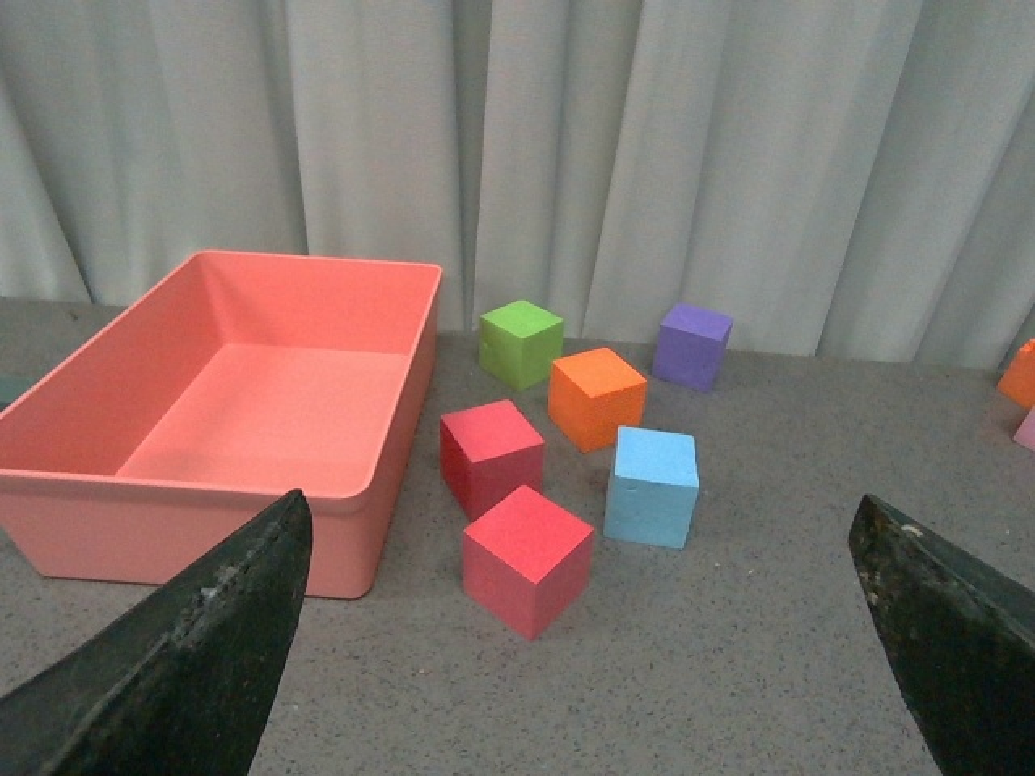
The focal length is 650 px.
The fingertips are 27.8 centimetres off the table.
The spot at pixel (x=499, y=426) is 6.2 centimetres above the table.
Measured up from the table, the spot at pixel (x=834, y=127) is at 24.6 centimetres.
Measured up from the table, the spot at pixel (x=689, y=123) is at 24.1 centimetres.
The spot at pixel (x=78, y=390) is 8.6 centimetres above the table.
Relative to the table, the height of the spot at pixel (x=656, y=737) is 0.0 centimetres.
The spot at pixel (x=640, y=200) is 16.7 centimetres above the table.
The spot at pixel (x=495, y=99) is 25.2 centimetres above the table.
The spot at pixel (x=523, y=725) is 0.0 centimetres above the table.
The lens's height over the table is 34.9 centimetres.
